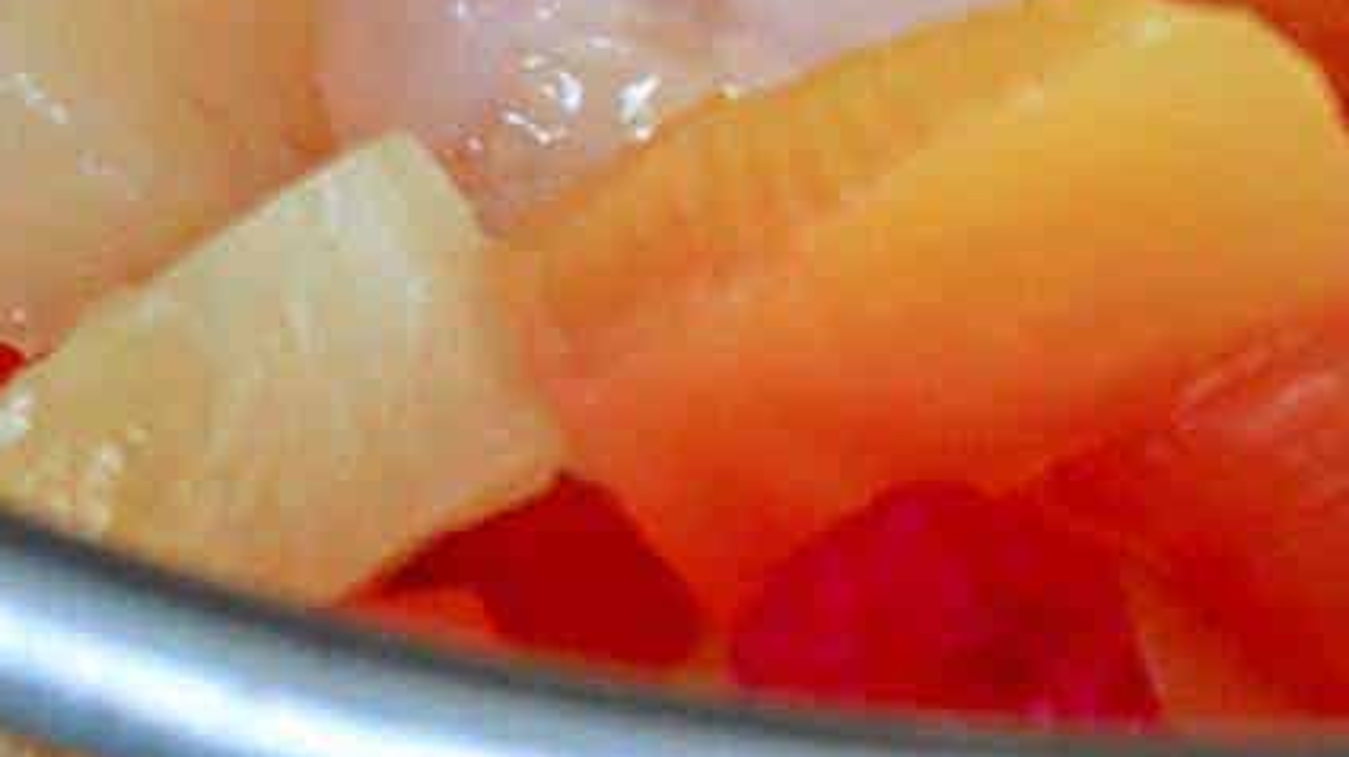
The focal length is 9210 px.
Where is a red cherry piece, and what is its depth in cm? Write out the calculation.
Location: (949, 615)
Endpoints: (746, 605), (1143, 647)
Size in pixels = √((1143 − 746)² + (647 − 605)²) = 399 px
Physical size ≈ 1.1 cm
Distance from the camera = focal length × physical size / size in pixels = 9210 × 1.1 / 399 = 25.4 cm
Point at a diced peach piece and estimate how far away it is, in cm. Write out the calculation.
Location: (940, 265)
Endpoints: (561, 395), (1347, 131)
Size in pixels = √((1347 − 561)² + (395 − 131)²) = 829 px
Physical size ≈ 2.4 cm
Distance from the camera = focal length × physical size / size in pixels = 9210 × 2.4 / 829 = 26.7 cm
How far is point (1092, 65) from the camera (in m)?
0.266
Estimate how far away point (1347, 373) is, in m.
0.268
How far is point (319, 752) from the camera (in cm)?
24.0
